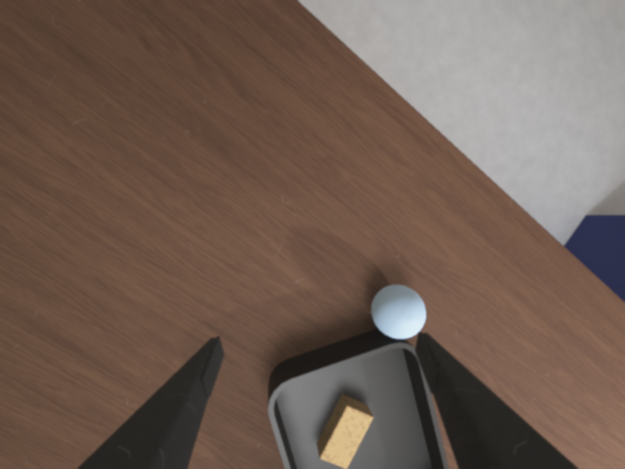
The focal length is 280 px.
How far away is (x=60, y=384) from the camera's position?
286mm

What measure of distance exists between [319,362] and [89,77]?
1.202 feet

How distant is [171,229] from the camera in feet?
0.961

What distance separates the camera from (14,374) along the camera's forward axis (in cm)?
27.9

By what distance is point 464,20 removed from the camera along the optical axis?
1.241 metres

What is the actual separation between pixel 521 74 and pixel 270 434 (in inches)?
67.52

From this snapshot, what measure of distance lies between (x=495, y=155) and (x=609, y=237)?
599 mm

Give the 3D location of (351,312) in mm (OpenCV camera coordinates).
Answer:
(45, 91, 328)

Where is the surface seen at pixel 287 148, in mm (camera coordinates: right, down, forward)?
(-27, -94, 306)

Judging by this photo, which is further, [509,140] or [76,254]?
[509,140]

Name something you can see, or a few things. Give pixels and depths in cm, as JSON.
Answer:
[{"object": "box", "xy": [344, 431], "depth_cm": 30.9}, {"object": "ball", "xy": [398, 312], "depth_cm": 27.9}, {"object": "tray", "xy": [365, 382], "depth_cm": 33.3}]

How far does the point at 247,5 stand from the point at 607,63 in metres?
1.946

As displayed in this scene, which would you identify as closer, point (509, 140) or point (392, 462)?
point (392, 462)

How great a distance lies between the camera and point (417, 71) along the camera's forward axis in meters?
1.223

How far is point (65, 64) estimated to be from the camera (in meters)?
0.269

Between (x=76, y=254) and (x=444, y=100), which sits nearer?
(x=76, y=254)

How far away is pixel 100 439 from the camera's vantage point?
0.968 ft

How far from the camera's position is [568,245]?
1.366m
